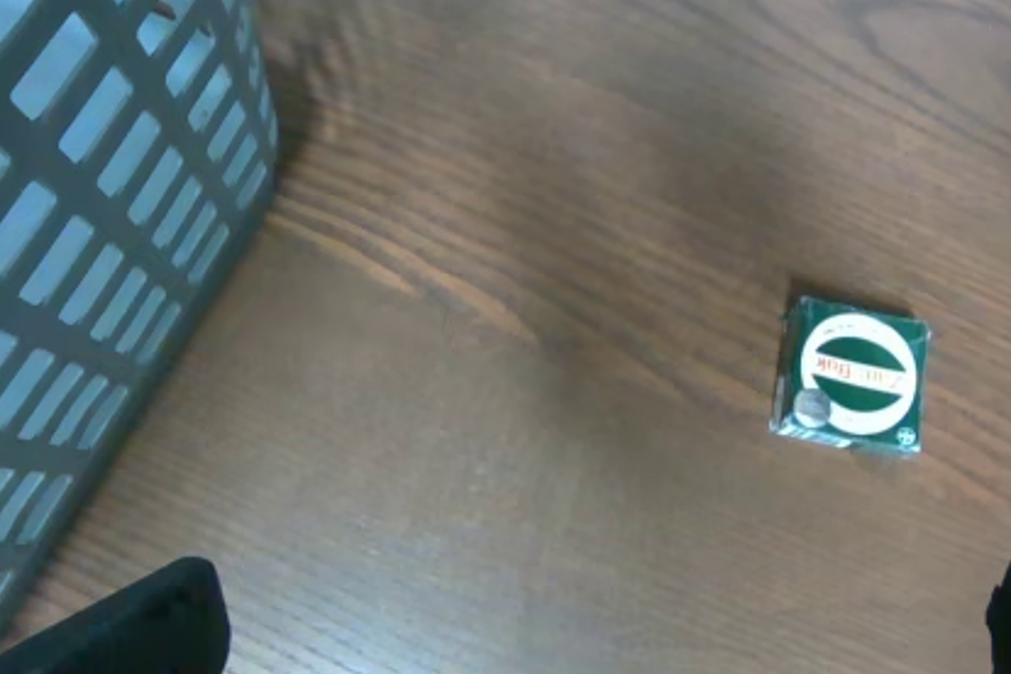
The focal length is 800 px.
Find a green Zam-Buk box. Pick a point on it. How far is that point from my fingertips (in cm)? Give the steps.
Where the fingertips would meet: pixel (593, 605), depth ≈ 9.5 cm
Green Zam-Buk box: pixel (853, 350), depth ≈ 36.6 cm
Ahead = object depth − fingertip depth = 36.6 − 9.5 = 27.1 cm
Right of the fingertips ≈ 11.7 cm
Down from the fingertips ≈ -2.2 cm
Total distance = √(ahead² + right² + down²) = √(27.1² + 11.7² + (-2.2)²) = 29.6 cm
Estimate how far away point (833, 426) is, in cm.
35.8
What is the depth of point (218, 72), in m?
0.261
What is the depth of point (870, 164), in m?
0.427
